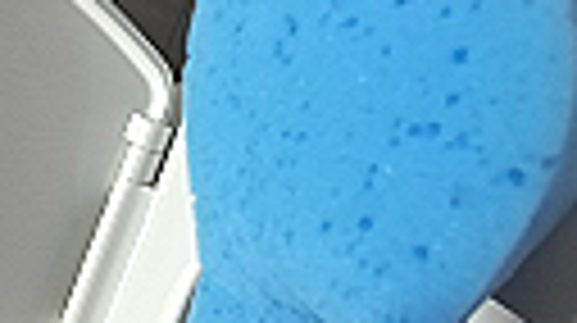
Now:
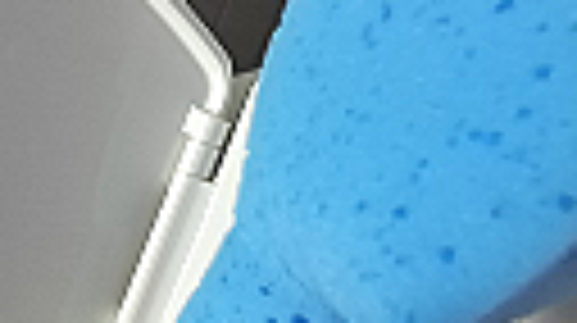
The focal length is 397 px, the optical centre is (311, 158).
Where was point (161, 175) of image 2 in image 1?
[102, 185]
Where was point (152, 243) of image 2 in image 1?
[93, 252]
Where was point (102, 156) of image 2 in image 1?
[38, 165]
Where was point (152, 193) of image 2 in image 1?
[93, 202]
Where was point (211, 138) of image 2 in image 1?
[152, 143]
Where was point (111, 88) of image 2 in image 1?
[46, 96]
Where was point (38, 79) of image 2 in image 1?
out of view
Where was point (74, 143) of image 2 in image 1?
[8, 151]
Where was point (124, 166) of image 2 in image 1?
[63, 173]
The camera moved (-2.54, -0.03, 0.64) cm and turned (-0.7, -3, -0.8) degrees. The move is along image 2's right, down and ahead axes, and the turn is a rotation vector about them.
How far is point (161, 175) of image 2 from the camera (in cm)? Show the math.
Match in image 1: (102, 185)
Lens distortion: small
With the camera's turn undone = (102, 185) rotated by (0.7, 3, 0.8) degrees = (128, 177)
Shift in x = 128 - 161 = -33 px
Pixels from centre = 128 - 311 = -183 px
Depth = (focal length * move right - pixels from centre * move ahead) / shift = (397 * (-2.54) - (-183) * 0.64) / (-33) = (-1008.38 - (-117.12)) / (-33) = -891.26 / (-33) = 27.0 cm
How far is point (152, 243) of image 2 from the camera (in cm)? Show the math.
Match in image 1: (93, 252)
Lens distortion: small
With the camera's turn undone = (93, 252) rotated by (0.7, 3, 0.8) degrees = (119, 242)
Shift in x = 119 - 152 = -33 px
Pixels from centre = 119 - 311 = -192 px
Depth = (focal length * move right - pixels from centre * move ahead) / shift = (397 * (-2.54) - (-192) * 0.64) / (-33) = (-1008.38 - (-122.88)) / (-33) = -885.5 / (-33) = 26.8 cm
